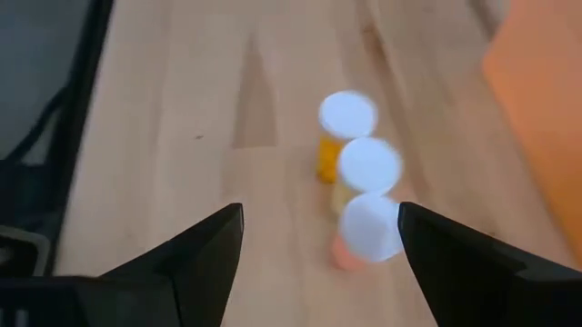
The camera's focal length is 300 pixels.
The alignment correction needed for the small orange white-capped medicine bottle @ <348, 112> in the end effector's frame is 0.013 meters right and 0.031 meters up.
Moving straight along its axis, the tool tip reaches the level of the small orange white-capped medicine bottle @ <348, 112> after 0.038 meters.
